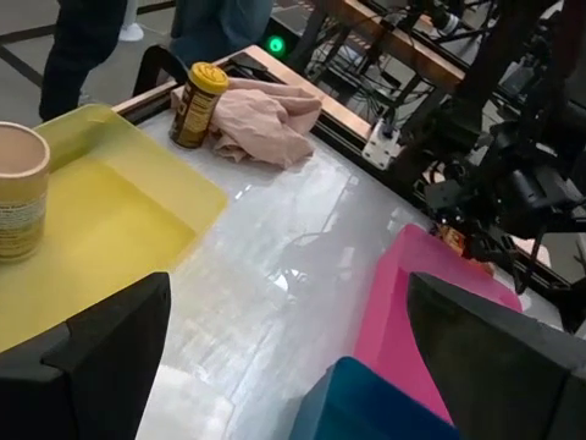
Input: Moving the center of a region of interest from the tan-lidded jar at (3, 152) over to the yellow-lidded jar at (206, 86), is the horizontal move to the left or right?
Output: right
Input: Which fits the blank to make this false, farther from or closer to: 'the tan-lidded jar at (3, 152) is ___ the camera than the yellow-lidded jar at (206, 86)'?
Output: farther from
Input: Should the operator aim the camera further right or left to push the tan-lidded jar at (3, 152) out of the frame sooner?
Output: right
